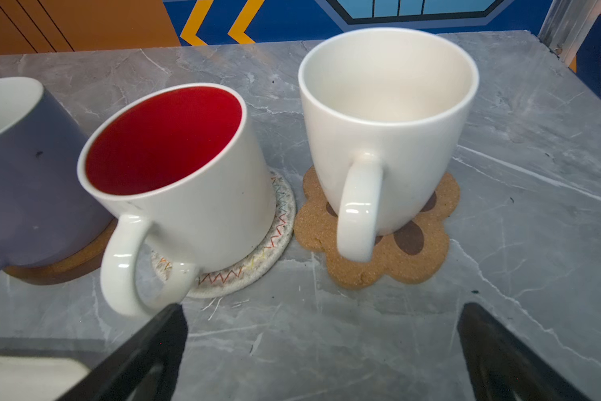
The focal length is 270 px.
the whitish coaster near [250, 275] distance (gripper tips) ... 93 millimetres
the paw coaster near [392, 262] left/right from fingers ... Right 44 millimetres
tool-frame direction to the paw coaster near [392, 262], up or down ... Down
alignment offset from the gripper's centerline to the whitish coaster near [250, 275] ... Left 46 millimetres / down 50 millimetres
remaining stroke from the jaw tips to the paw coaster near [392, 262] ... 64 millimetres
